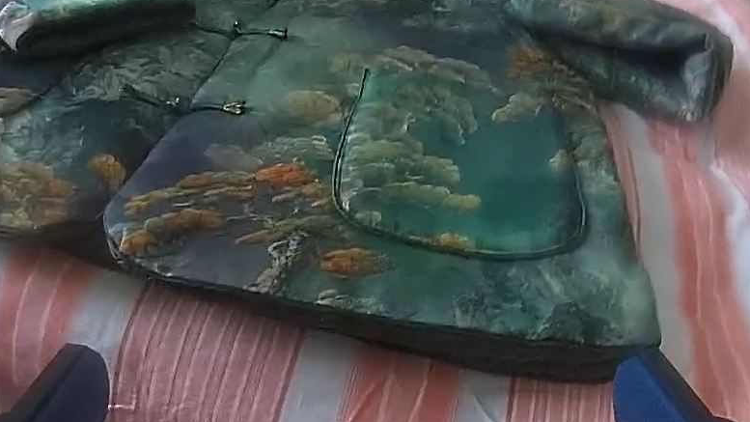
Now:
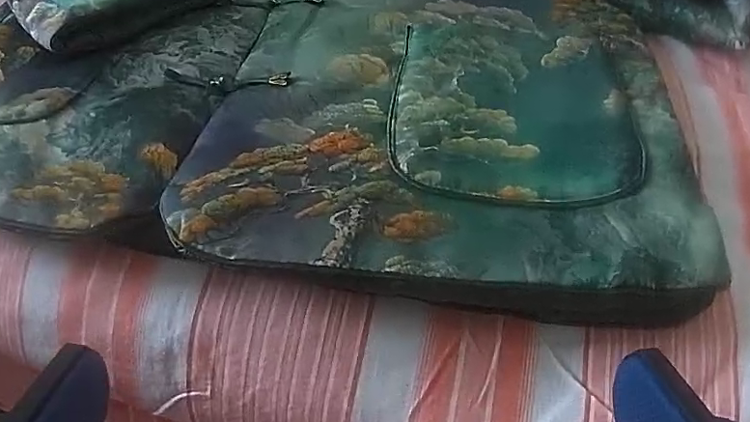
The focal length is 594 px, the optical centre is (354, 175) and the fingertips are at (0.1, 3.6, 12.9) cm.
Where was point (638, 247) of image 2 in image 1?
[570, 302]
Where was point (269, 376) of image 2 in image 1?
[194, 396]
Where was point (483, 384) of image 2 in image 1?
out of view
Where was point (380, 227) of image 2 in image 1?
[317, 260]
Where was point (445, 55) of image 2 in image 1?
[397, 101]
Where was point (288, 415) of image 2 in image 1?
out of view
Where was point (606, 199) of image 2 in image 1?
[542, 254]
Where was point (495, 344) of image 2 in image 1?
[420, 385]
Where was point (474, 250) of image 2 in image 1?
[406, 291]
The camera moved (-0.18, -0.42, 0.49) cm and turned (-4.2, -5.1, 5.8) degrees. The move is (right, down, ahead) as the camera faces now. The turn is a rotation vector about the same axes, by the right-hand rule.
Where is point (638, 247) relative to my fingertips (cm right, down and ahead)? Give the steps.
Match in image 1: (570, 302)
Lens distortion: too large to triangulate
Depth ~ 25.4 cm
Right of the camera ~ 13.3 cm
Down from the camera ~ 3.4 cm
Offset = (right, down, depth) - fingertips = (13.3, 3.4, 25.4) - (0.1, 3.6, 12.9) = (13.2, -0.2, 12.5) cm
Between the fingers? no
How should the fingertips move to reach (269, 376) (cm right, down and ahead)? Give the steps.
Match in image 1: (194, 396)
Lens distortion: too large to triangulate
Depth ~ 27.2 cm
Right of the camera ~ -4.1 cm
Down from the camera ~ 9.7 cm
Offset = (right, down, depth) - fingertips = (-4.1, 9.7, 27.2) - (0.1, 3.6, 12.9) = (-4.2, 6.1, 14.3) cm
Between the fingers? no
